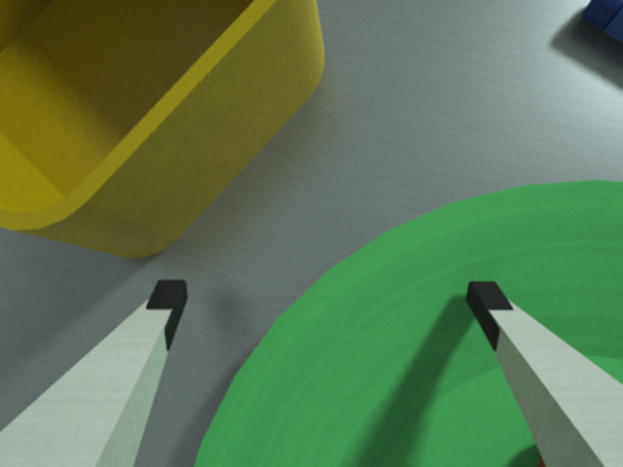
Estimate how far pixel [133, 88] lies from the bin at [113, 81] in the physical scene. Approx. 0.9 centimeters
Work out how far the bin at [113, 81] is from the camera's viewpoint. Approx. 20.0 centimeters
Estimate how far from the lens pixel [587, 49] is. Approx. 18.6 centimeters
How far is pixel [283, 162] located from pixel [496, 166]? Approx. 7.5 centimeters
